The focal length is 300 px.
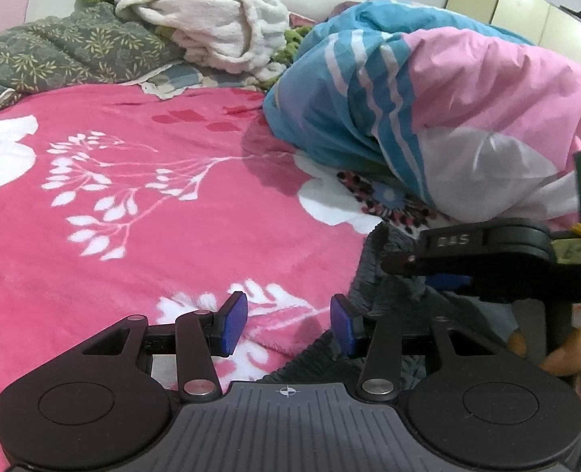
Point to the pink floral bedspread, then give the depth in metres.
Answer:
(147, 205), 0.211 metres

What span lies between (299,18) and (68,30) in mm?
703

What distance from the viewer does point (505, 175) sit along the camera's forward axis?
0.712 ft

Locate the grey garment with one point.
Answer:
[373, 286]

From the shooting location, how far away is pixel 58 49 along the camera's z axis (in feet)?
0.983

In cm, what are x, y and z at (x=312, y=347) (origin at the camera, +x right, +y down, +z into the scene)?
(1.2, 5.9, 15.1)

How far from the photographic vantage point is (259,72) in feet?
1.741

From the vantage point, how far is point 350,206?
0.308 m

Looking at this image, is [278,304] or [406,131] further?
[406,131]

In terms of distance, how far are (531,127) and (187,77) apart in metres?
0.504

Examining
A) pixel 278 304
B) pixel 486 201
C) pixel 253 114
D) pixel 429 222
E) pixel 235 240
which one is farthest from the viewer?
pixel 253 114

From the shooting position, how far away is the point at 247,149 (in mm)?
344

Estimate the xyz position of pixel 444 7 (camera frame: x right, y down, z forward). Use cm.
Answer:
(104.1, -152.9, 139.1)

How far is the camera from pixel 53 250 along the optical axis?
147 millimetres

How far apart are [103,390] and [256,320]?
11.3 centimetres

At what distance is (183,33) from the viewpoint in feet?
1.342

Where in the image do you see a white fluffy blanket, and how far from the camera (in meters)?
(207,17), 0.388 meters

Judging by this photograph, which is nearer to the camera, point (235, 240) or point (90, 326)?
point (90, 326)

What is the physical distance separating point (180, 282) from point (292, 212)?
13.1 centimetres

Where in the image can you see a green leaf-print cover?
(46, 57)

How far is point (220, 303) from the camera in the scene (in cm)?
16.3
